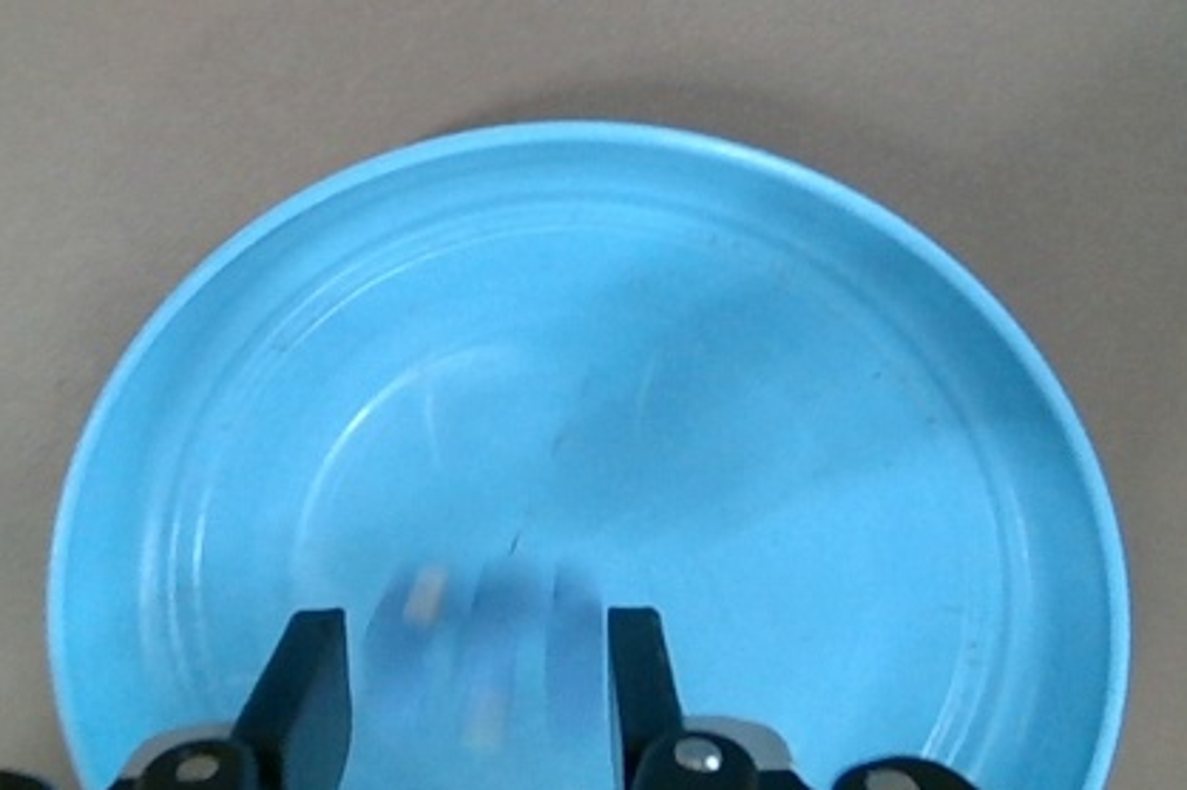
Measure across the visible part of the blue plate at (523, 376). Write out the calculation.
Real span ≈ 19.3 cm
Edges: (48, 621), (1082, 432)
Span in pixels = √((1082 - 48)² + (621 - 432)²) = 1051 px
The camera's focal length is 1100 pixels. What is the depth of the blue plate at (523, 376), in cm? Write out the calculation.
Distance = focal length · real span / span in pixels = 1100 · 19.3 / 1051 = 20.2 cm
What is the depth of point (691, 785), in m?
0.110
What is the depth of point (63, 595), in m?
0.209
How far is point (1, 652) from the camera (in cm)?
23.8
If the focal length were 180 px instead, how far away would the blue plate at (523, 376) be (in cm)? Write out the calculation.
Distance = focal length · real span / span in pixels = 180 · 19.3 / 1051 = 3.3 cm
